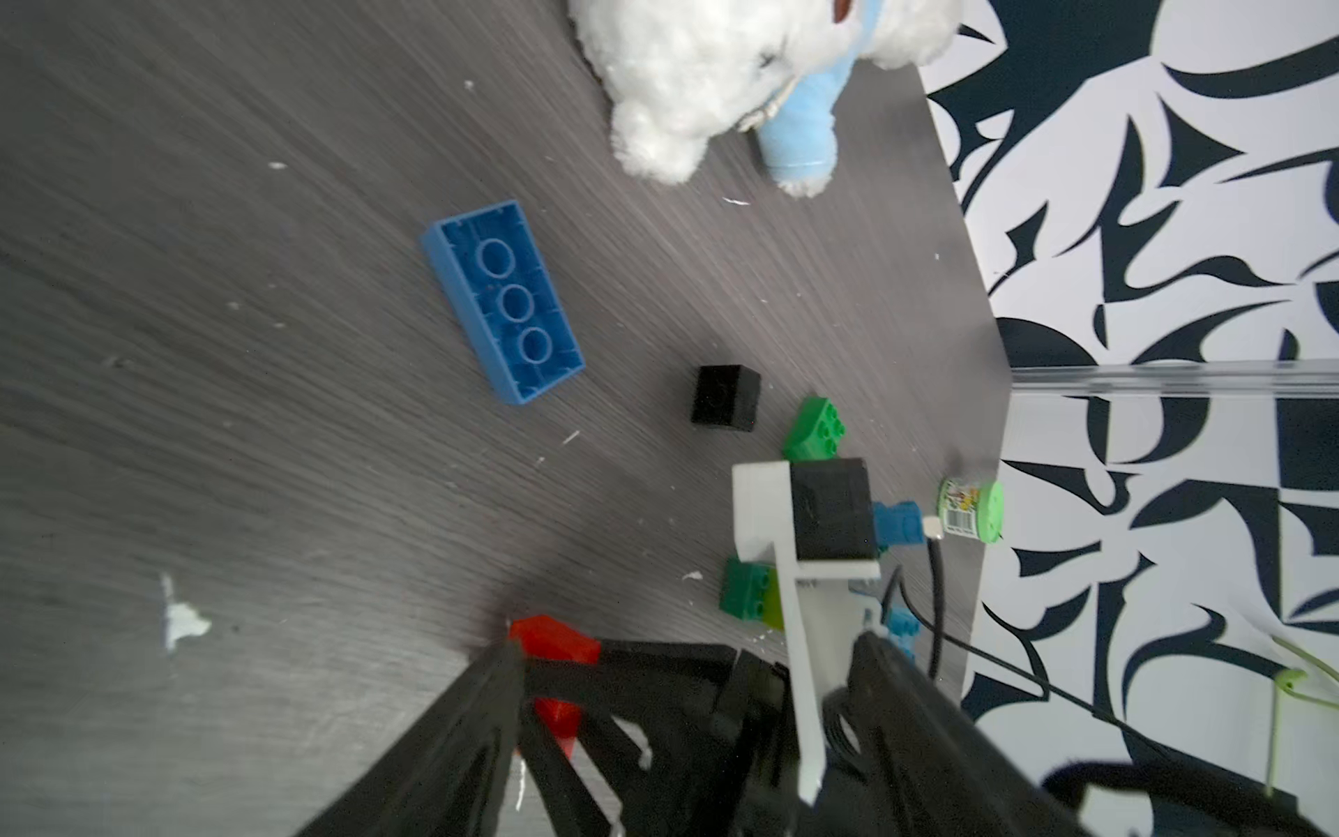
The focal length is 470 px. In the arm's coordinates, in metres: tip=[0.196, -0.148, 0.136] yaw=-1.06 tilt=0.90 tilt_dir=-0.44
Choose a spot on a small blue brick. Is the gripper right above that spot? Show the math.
Small blue brick: pixel (481, 248)
Where the gripper would land: (455, 544)
Gap right in the image: about 0.000 m
Gap up in the image: about 0.102 m
Image right, in the arm's axes = (cos(yaw), sin(yaw)) = (cos(-1.06), sin(-1.06)) = (0.489, -0.872)
Image up, in the arm's axes = (-sin(yaw), cos(yaw)) = (0.872, 0.489)
Move = gap right * image right + gap up * image up = 0.000 * (0.489, -0.872) + 0.102 * (0.872, 0.489) = (0.089, 0.050) m
New position = tip + move = (0.196, -0.148) + (0.089, 0.050) = (0.285, -0.098) m
Length of the move = sqrt(0.089^2 + 0.050^2) = 0.102 m
Lined up (within 0.02 m)? 0.102 >= 0.02, so no
